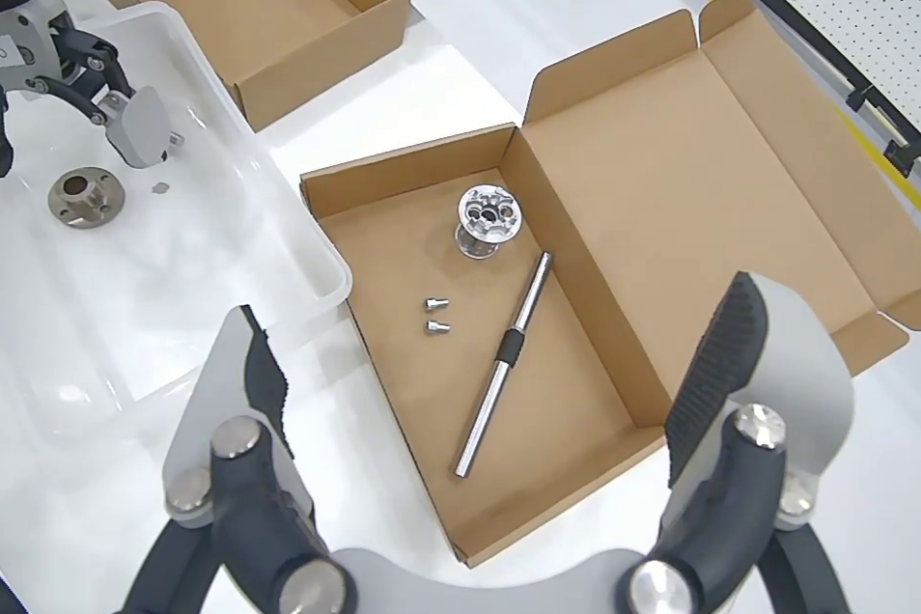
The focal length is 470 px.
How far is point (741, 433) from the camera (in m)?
0.07
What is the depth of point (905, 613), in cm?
107.4
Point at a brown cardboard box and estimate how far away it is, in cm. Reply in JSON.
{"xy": [665, 164], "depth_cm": 44.4}
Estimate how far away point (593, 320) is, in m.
0.44
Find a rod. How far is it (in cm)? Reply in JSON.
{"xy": [511, 342], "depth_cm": 41.4}
